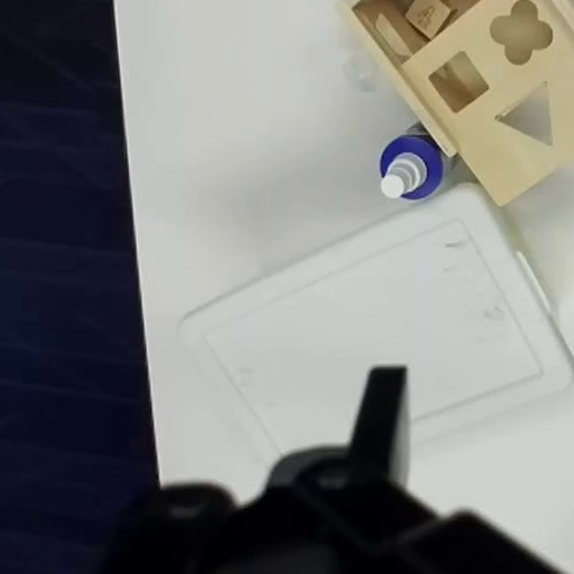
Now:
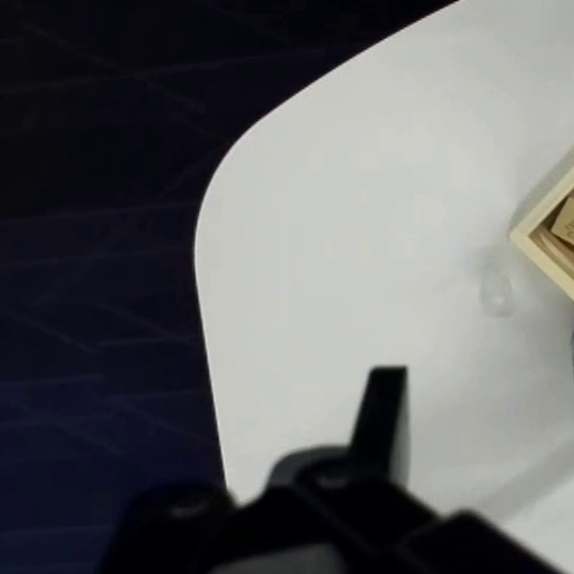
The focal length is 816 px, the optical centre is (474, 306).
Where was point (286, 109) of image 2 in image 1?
out of view
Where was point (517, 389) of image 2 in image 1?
[373, 158]
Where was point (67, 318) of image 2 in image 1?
[65, 52]
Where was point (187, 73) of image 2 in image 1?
out of view
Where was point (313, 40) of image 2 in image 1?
out of view
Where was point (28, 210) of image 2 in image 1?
out of view
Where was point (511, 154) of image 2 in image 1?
out of view
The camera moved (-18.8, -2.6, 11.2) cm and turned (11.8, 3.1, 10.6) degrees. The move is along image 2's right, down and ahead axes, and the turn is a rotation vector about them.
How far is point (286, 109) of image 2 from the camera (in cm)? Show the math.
Match in image 1: out of view, so can't triangulate
Depth ≈ 64.6 cm
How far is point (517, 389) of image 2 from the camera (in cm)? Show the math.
Match in image 1: (373, 158)
Lens distortion: small
Without the rotation = (373, 158) rotated by (-11.8, -3.1, -10.6) degrees = (320, 351)
Disparity in x = 320 − 517 = -197 px
Pixels from centre = 320 − 474 = -154 px
Depth = (focal length × move right − pixels from centre × move ahead) / disparity = (816 × (-18.8) − (-154) × 11.2) / (-197) = (-15340.8 − (-1724.8)) / (-197) = -13616 / (-197) = 69.1 cm
